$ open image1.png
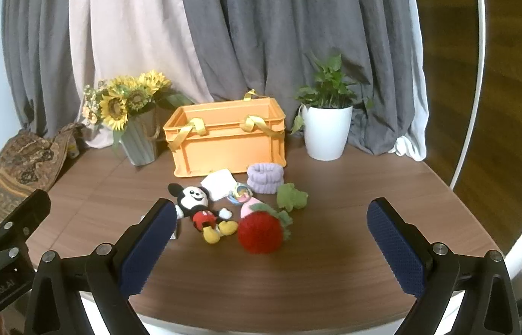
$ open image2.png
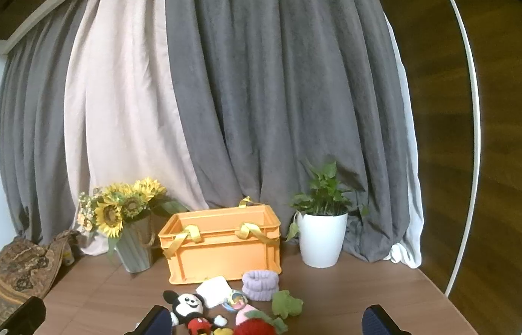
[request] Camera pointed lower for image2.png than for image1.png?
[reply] No.
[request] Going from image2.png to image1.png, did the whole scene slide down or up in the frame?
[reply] Up.
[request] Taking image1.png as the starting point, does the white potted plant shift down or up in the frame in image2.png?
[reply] Down.
